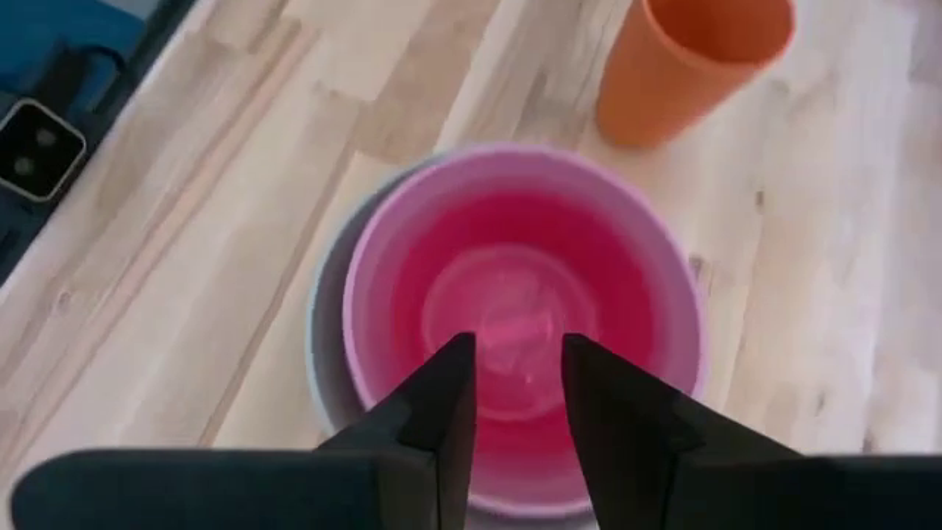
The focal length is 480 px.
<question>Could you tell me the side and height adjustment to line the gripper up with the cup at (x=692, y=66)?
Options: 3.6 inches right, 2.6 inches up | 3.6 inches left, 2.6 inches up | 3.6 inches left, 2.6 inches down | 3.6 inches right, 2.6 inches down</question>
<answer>3.6 inches right, 2.6 inches up</answer>
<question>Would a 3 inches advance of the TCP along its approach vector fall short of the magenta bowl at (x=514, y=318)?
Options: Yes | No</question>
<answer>Yes</answer>
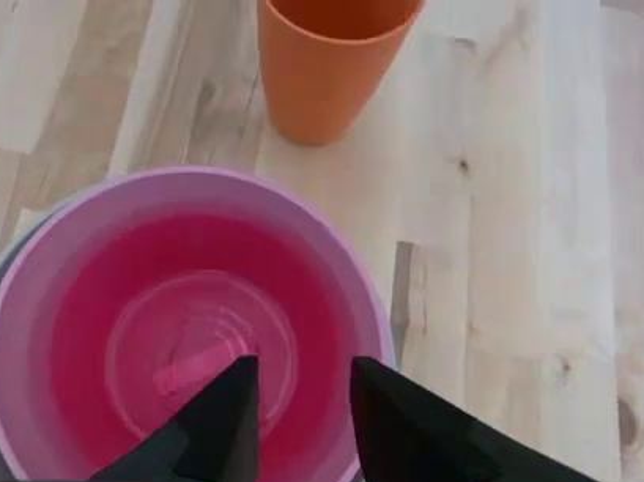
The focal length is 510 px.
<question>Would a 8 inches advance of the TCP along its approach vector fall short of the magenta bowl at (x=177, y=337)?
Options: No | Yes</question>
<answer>No</answer>
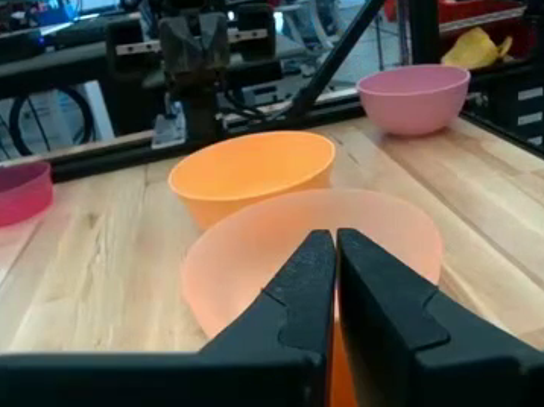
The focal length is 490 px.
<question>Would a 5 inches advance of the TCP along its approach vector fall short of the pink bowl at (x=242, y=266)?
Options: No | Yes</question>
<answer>Yes</answer>
